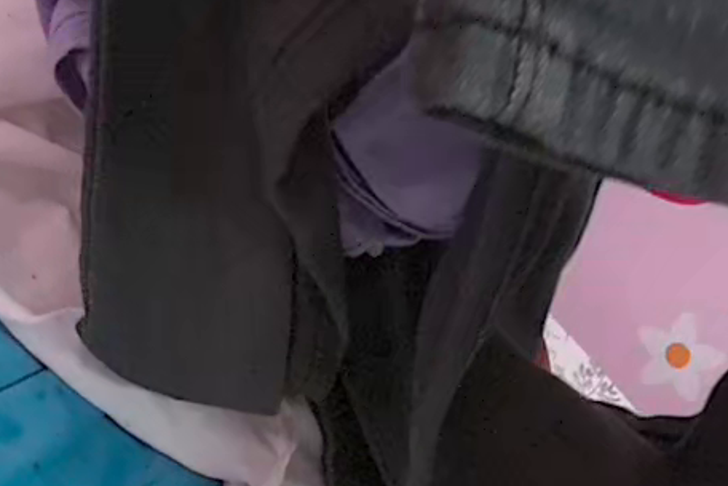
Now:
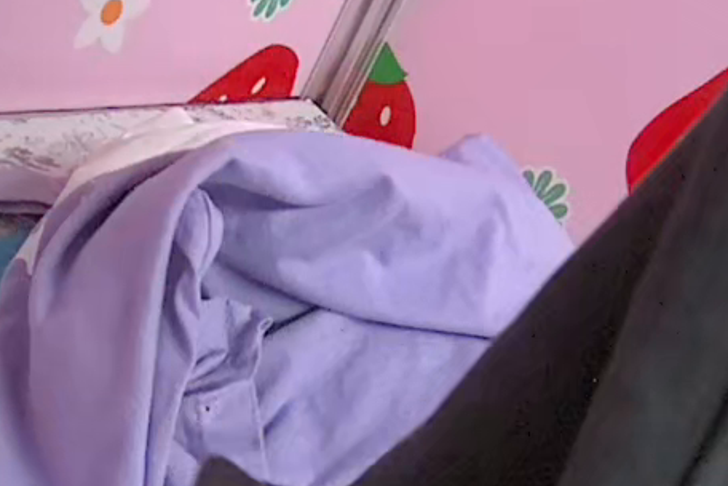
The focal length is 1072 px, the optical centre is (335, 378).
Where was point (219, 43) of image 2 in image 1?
out of view
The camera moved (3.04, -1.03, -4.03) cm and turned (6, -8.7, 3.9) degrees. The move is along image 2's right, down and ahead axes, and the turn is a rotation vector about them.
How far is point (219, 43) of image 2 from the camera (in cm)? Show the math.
Match in image 1: out of view, so can't triangulate
Depth by eye ≈ 79.5 cm
